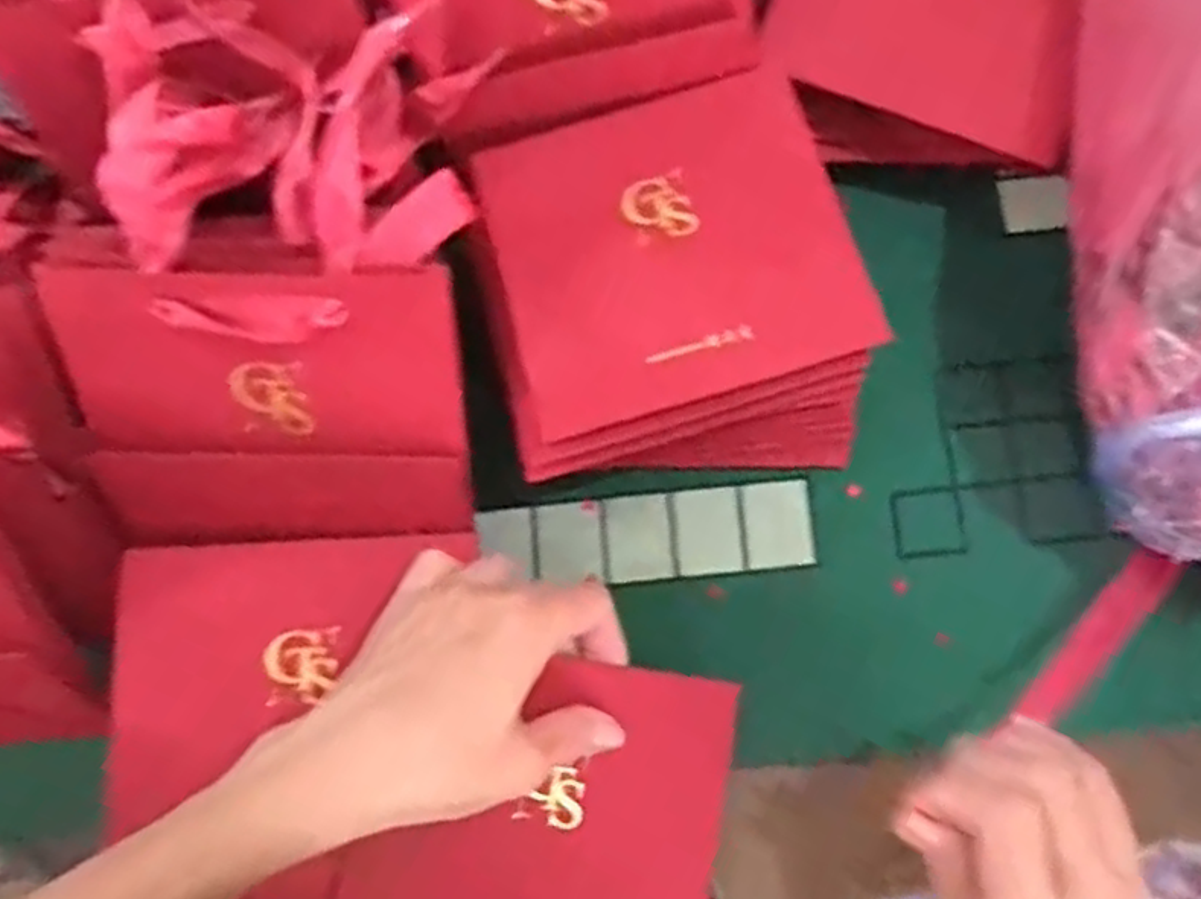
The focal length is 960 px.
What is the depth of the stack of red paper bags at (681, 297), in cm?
41.8
